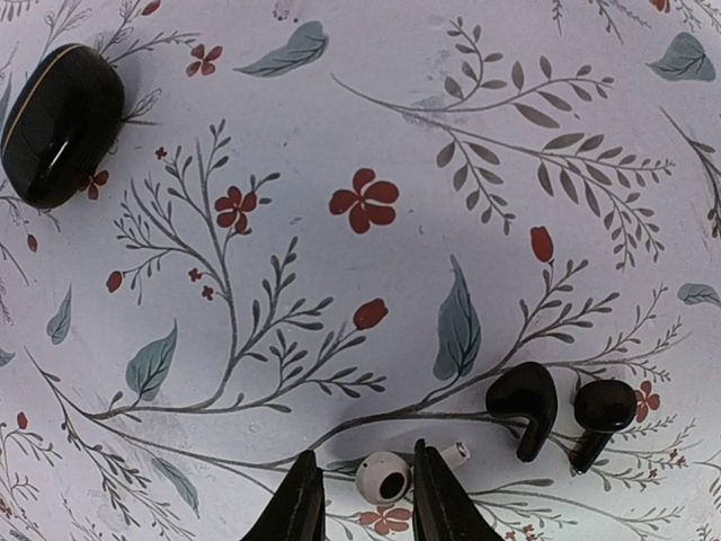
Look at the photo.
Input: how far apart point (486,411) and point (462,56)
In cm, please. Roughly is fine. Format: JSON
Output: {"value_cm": 10}
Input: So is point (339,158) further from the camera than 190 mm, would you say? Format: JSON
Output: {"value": false}
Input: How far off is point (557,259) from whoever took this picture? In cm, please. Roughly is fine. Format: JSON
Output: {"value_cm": 9}
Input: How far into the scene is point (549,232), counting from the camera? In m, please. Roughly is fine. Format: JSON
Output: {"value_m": 0.09}
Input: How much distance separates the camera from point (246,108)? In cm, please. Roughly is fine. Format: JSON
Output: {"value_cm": 10}
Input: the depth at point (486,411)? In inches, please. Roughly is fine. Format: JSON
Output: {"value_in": 4}
